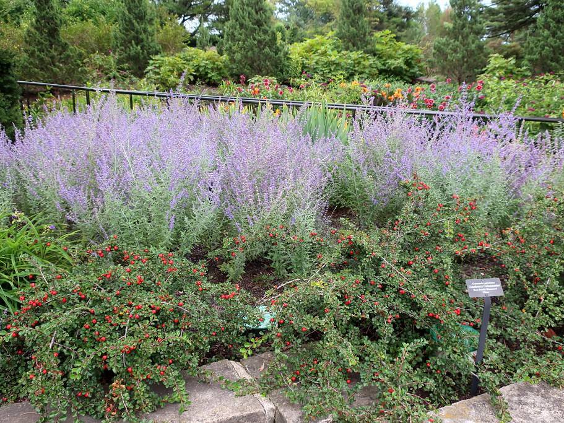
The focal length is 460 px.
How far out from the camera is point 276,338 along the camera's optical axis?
2002mm

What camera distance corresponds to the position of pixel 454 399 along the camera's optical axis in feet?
6.76

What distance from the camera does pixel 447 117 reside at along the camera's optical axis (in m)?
4.36

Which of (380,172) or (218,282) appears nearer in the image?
(218,282)

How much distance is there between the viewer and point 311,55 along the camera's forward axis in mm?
14818

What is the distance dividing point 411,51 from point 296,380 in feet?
50.8

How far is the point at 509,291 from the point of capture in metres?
2.47

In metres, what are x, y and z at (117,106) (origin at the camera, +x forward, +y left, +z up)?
(5.36, 1.91, 1.22)

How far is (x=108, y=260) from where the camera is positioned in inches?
94.0

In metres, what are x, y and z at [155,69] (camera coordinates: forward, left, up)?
(13.03, 3.57, 4.03)

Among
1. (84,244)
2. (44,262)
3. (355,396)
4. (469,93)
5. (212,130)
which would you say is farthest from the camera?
(469,93)

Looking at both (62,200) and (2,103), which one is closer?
(62,200)

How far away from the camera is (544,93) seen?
893cm

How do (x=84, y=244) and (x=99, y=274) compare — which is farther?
(x=84, y=244)

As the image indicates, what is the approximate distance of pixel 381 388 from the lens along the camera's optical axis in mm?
1899

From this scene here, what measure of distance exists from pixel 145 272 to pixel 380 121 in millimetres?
3062

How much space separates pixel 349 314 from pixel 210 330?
0.64 meters

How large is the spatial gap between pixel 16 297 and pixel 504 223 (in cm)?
318

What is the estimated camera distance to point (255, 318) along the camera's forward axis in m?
2.13

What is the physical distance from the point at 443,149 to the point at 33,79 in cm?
1055

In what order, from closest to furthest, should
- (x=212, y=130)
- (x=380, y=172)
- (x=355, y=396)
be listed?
(x=355, y=396) → (x=380, y=172) → (x=212, y=130)

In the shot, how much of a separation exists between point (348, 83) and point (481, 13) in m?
9.85

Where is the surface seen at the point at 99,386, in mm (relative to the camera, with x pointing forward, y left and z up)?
(1894, 747, -717)
